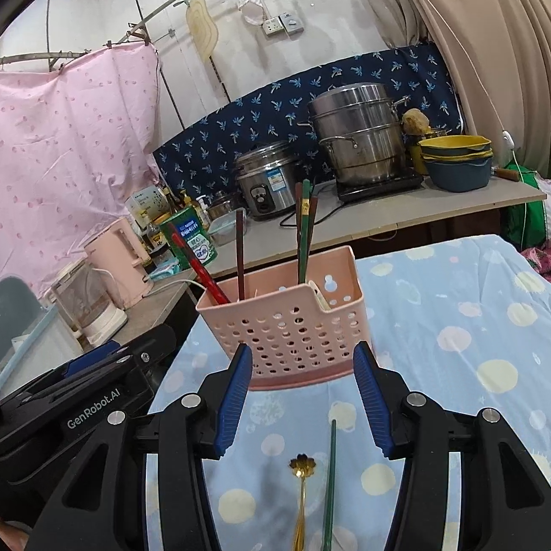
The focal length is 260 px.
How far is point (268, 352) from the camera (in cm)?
30.1
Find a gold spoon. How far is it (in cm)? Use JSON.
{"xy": [301, 466], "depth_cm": 22.7}
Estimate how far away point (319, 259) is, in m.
0.308
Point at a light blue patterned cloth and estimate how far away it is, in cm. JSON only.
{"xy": [474, 329], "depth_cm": 29.8}
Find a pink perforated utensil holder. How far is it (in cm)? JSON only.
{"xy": [299, 345], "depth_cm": 29.4}
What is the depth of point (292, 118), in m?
0.947
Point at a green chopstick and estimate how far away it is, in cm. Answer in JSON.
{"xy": [332, 462], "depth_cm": 22.7}
